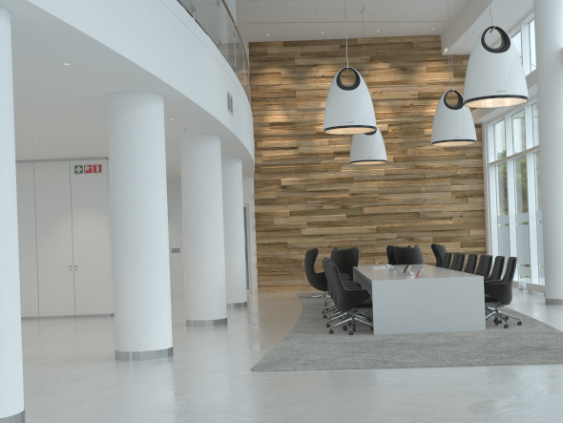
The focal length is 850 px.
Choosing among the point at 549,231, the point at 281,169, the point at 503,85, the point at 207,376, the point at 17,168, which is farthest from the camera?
the point at 281,169

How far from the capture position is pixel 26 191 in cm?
1692

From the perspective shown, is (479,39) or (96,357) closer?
(96,357)

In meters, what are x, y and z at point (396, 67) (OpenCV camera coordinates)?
(3.08, -3.85, 22.58)

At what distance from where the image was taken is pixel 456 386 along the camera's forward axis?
23.3 ft

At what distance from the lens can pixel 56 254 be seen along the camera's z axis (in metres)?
16.8

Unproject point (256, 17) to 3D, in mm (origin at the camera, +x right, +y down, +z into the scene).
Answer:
(-586, -4618, 20446)

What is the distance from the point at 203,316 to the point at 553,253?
6301 millimetres

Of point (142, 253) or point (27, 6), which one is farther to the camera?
point (142, 253)

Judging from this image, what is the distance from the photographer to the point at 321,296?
19.5 meters

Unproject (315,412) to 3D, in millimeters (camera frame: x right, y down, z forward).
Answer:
(254, 1508, 6297)

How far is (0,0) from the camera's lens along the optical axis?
20.7ft

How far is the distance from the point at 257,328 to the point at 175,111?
359 cm

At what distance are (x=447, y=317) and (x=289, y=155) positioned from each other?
12069mm

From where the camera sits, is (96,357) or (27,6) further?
(96,357)

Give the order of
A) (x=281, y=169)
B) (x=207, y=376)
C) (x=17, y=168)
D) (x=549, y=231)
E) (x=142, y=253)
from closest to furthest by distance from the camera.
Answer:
(x=207, y=376) → (x=142, y=253) → (x=549, y=231) → (x=17, y=168) → (x=281, y=169)

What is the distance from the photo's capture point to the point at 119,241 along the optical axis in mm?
9963

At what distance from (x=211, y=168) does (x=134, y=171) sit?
3.95m

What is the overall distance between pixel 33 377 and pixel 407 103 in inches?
612

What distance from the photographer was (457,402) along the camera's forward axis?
6.41 metres

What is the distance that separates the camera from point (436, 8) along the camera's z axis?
783 inches

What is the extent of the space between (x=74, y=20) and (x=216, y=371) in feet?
12.1

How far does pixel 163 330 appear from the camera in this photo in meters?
9.99
